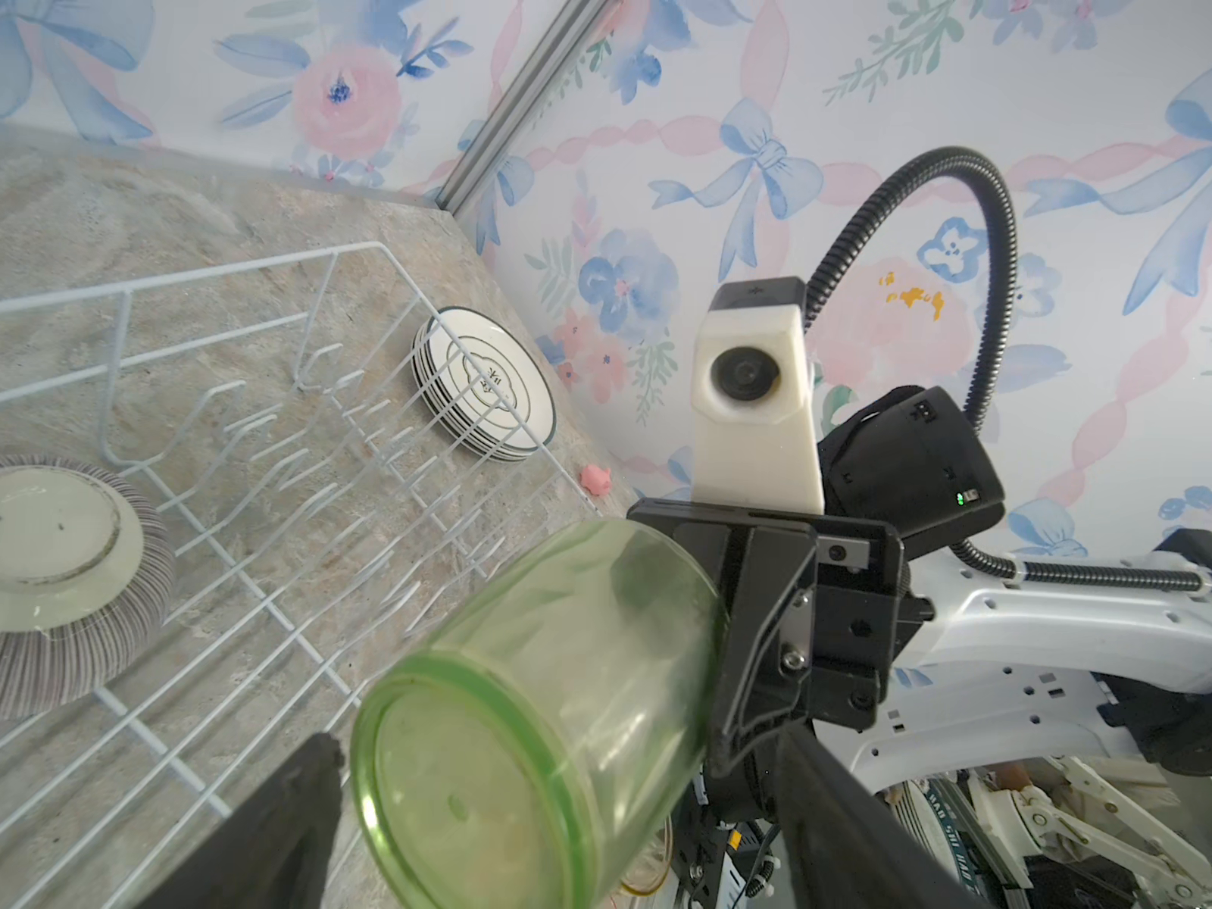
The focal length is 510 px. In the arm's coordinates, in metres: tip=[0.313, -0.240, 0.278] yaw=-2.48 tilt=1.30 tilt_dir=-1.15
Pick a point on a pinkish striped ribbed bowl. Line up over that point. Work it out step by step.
Pinkish striped ribbed bowl: pixel (4, 582)
Going straight down, the gripper lands at: (447, 797)
Gap right in the picture ≈ -0.110 m
Gap up in the picture ≈ 0.075 m
Picture right, in the arm's axes = (cos(yaw), sin(yaw)) = (cos(-2.48), sin(-2.48)) = (-0.789, -0.614)
Picture up, in the arm's axes = (-sin(yaw), cos(yaw)) = (0.614, -0.789)
Move = gap right × picture right + gap up × picture up = -0.110 × (-0.789, -0.614) + 0.075 × (0.614, -0.789) = (0.133, 0.008) m
New position = tip + move = (0.313, -0.240) + (0.133, 0.008) = (0.446, -0.232) m
Distance to move = √(0.133² + 0.008²) = 0.133 m
Lined up before the move (within 0.02 m)? 0.133 ≥ 0.02, so no
